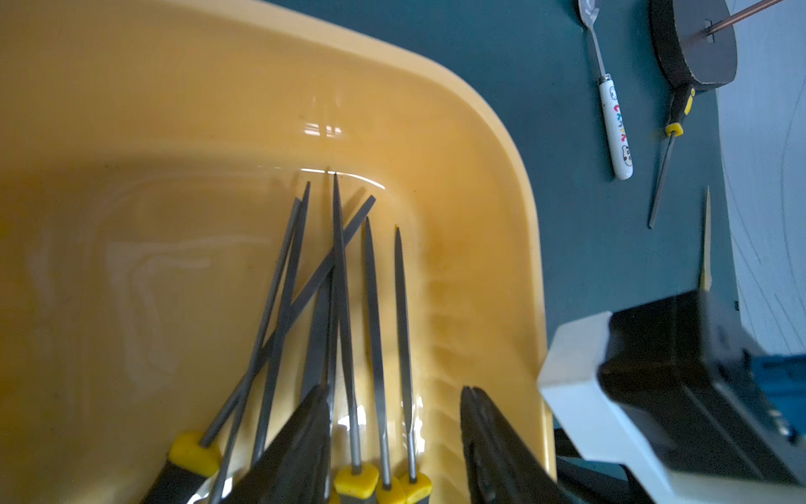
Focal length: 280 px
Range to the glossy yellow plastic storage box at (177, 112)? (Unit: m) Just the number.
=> 0.085
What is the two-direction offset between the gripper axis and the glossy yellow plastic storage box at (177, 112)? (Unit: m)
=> left: 0.068, up: 0.083
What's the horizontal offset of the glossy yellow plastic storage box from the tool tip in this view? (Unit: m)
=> left: 0.068
